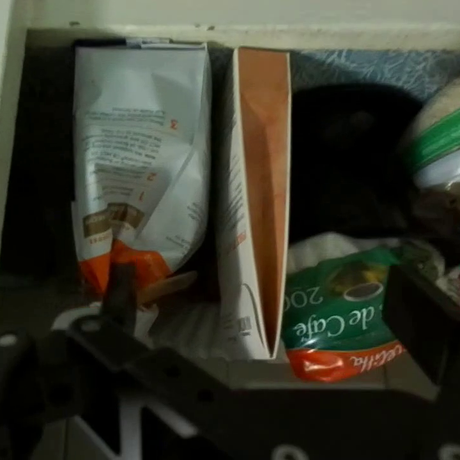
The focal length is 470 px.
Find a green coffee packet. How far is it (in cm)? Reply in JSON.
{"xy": [336, 303], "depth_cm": 24.4}
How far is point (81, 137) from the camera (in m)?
0.224
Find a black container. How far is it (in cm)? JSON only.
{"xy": [342, 153], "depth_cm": 30.3}
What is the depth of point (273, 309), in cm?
21.2
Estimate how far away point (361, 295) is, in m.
0.242
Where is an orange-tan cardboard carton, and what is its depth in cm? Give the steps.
Position in the image: (264, 160)
Opposite edges: (247, 357), (254, 48)
Span in the image = sqrt((254 - 247)**2 + (357 - 48)**2) = 309 px
True span ~ 16.1 cm
Depth = focal length * true span / span in the image = 470 * 16.1 / 309 = 24.5 cm
